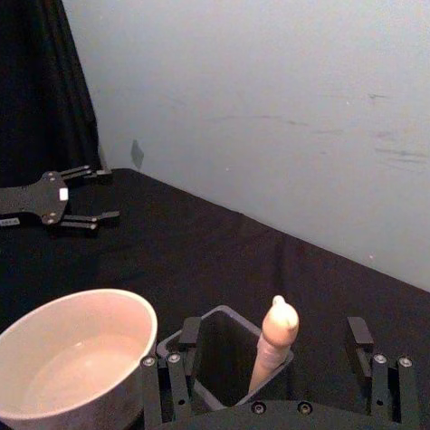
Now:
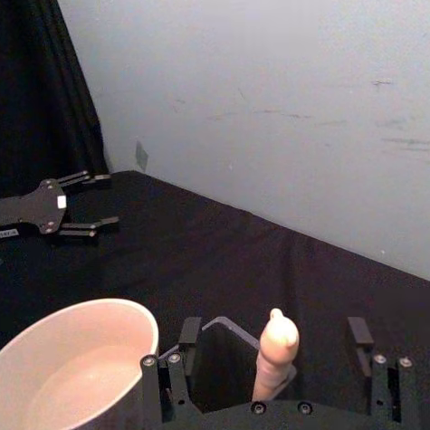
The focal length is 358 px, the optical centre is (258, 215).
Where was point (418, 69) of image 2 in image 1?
[412, 85]
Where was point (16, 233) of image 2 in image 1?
[18, 222]
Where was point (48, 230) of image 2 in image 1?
[50, 220]
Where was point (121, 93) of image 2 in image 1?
[121, 92]
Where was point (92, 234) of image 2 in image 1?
[93, 226]
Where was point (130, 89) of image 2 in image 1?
[131, 88]
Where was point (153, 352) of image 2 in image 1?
[151, 343]
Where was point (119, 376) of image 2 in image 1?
[117, 363]
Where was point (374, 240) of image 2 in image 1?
[363, 245]
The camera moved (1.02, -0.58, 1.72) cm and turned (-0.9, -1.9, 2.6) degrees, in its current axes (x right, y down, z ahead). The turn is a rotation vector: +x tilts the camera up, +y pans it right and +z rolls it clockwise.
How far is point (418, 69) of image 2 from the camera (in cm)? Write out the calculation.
Same point in image 1: (412, 85)
Lens distortion: small
Without the rotation = (412, 85) rotated by (0.9, 1.9, -2.6) degrees = (421, 69)
Parallax in x = 421 - 418 = 3 px, too small to triangulate
Estimated depth ≈ 34.1 cm
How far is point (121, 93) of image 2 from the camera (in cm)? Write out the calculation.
Same point in image 1: (121, 92)
Lens distortion: small
Without the rotation = (121, 92) rotated by (0.9, 1.9, -2.6) degrees = (128, 93)
Parallax in x = 128 - 121 = 7 px, too small to triangulate
Estimated depth ≈ 79.3 cm
